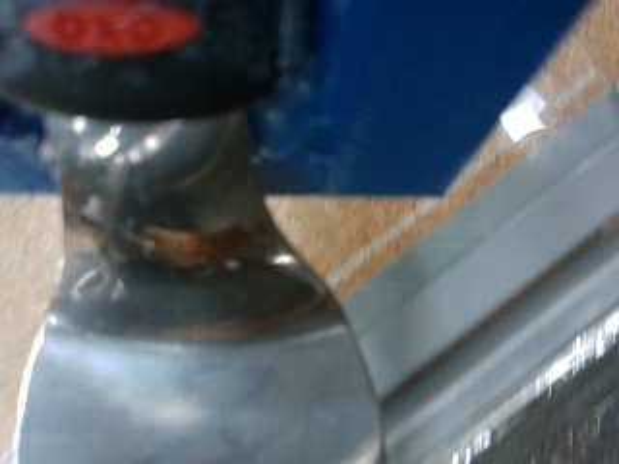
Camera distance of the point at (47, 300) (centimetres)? The camera sees the point at (47, 300) at a depth of 20.5 centimetres.
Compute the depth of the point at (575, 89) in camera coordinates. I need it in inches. From the lens, the point at (575, 89) is about 5.6 inches away.
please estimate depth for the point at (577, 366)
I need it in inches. Looking through the camera, the point at (577, 366) is about 4.8 inches away.
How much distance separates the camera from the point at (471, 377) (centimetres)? From where the picture was taken, the point at (471, 377) is about 12.8 centimetres away.
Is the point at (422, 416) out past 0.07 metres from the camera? Yes.
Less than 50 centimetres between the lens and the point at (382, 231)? Yes.
